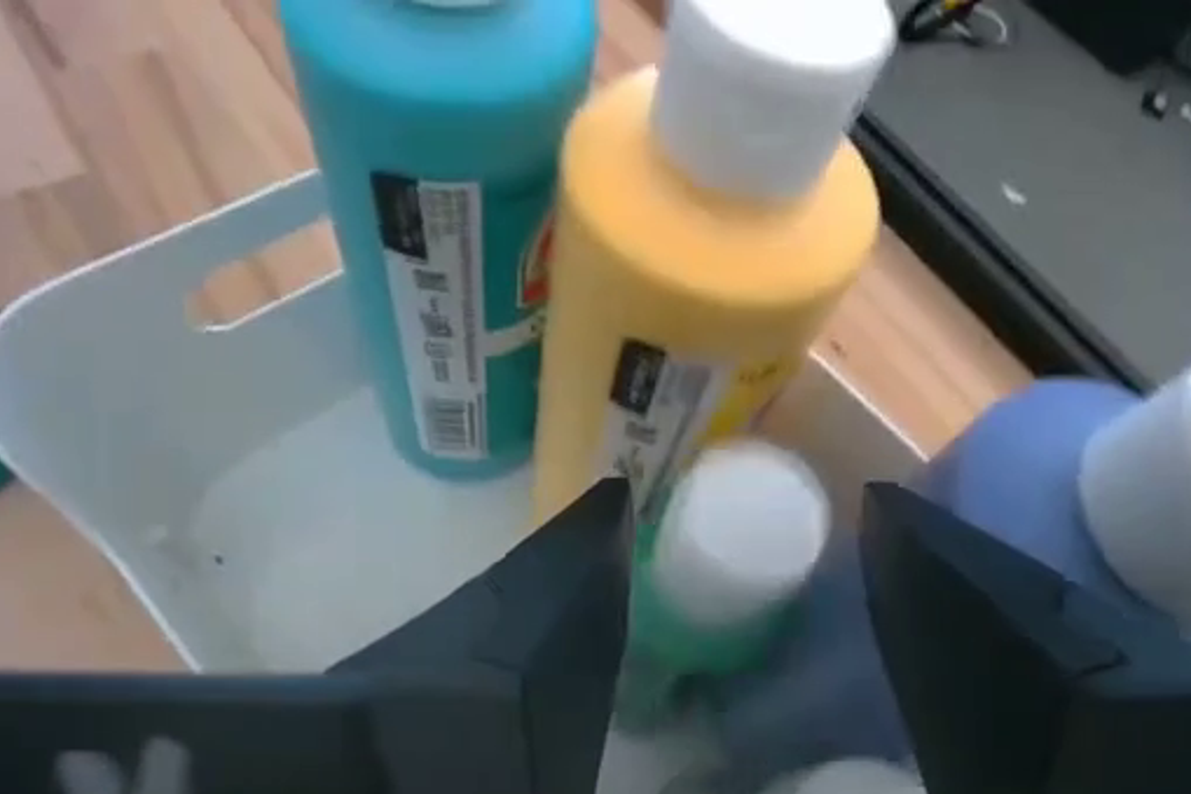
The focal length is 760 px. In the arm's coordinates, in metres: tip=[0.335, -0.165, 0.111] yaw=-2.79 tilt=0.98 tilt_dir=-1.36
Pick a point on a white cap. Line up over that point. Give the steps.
White cap: at (735, 521)
Going straight down, the gripper lands at: (744, 578)
Gap right in the image ≈ -0.002 m
Gap up in the image ≈ 0.009 m
Image right, in the arm's axes = (cos(yaw), sin(yaw)) = (cos(-2.79), sin(-2.79)) = (-0.939, -0.344)
Image up, in the arm's axes = (-sin(yaw), cos(yaw)) = (0.344, -0.939)
Move = gap right × image right + gap up × image up = -0.002 × (-0.939, -0.344) + 0.009 × (0.344, -0.939) = (0.005, -0.008) m
New position = tip + move = (0.335, -0.165) + (0.005, -0.008) = (0.340, -0.173) m
Length of the move = √(0.005² + (-0.008)²) = 0.009 m
Lined up before the move (within 0.02 m)? 0.009 < 0.02, so yes
